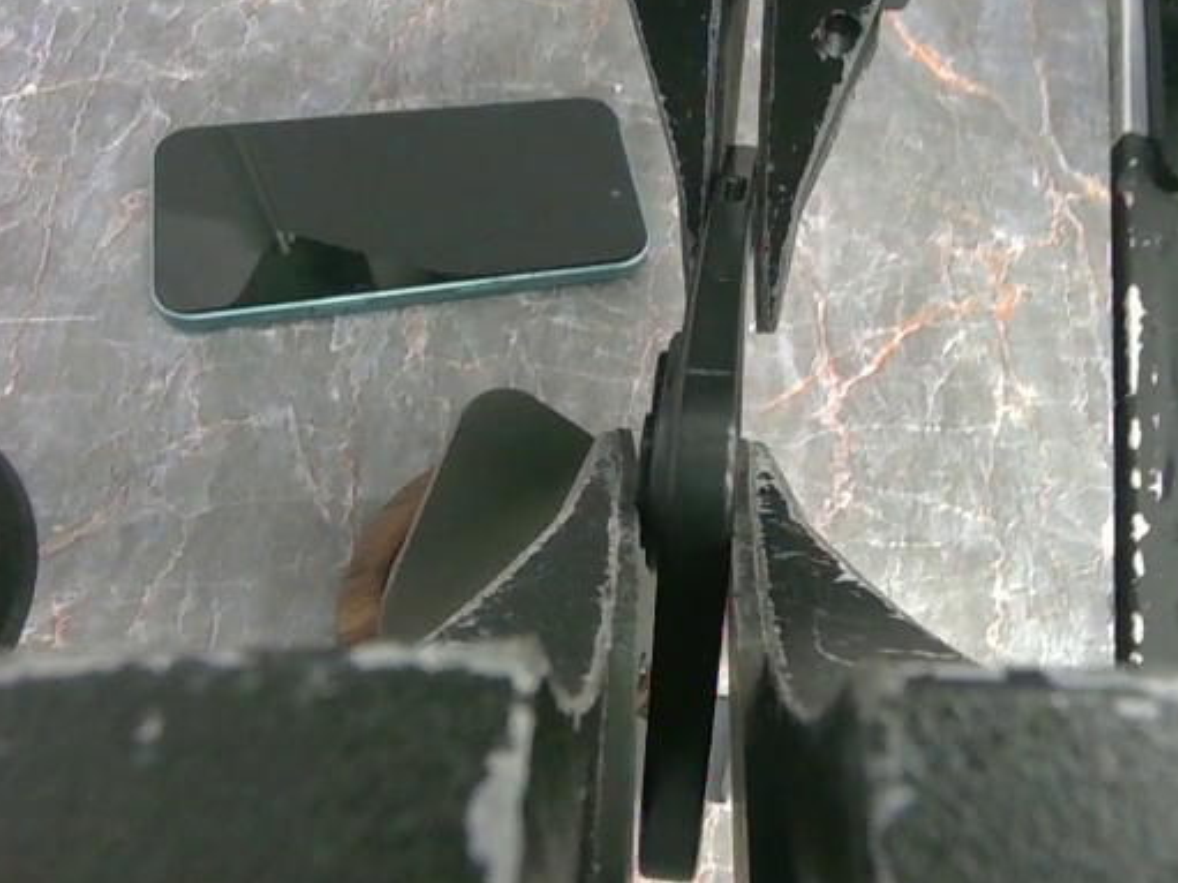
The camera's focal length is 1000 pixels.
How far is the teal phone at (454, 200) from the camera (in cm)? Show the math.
Real size ~ 14.5 cm
Endpoints: (152, 234), (633, 180)
Apparent size = sqrt((633 - 152)**2 + (234 - 180)**2) = 484 px
Distance = focal length * real size / apparent size = 1000 * 14.5 / 484 = 30.0 cm
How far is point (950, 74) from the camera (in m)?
0.401
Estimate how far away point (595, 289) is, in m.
0.320
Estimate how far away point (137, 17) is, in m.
0.334
